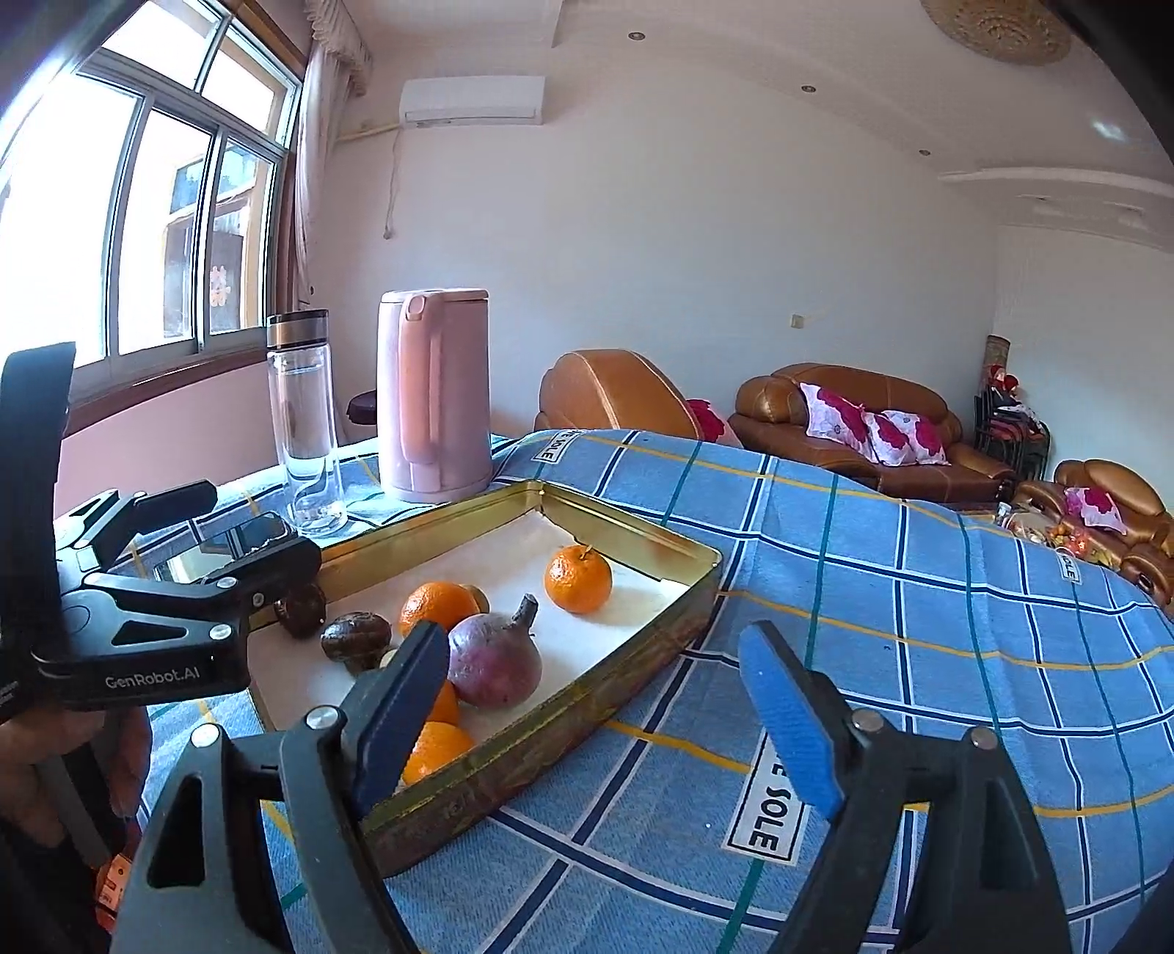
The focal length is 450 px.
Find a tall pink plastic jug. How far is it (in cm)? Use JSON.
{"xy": [434, 336], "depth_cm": 37.1}
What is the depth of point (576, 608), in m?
0.297
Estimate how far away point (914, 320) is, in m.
2.643
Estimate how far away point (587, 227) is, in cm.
217.2
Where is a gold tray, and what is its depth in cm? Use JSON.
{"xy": [434, 809], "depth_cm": 13.6}
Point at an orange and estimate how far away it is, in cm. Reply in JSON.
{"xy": [577, 574], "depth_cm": 29.3}
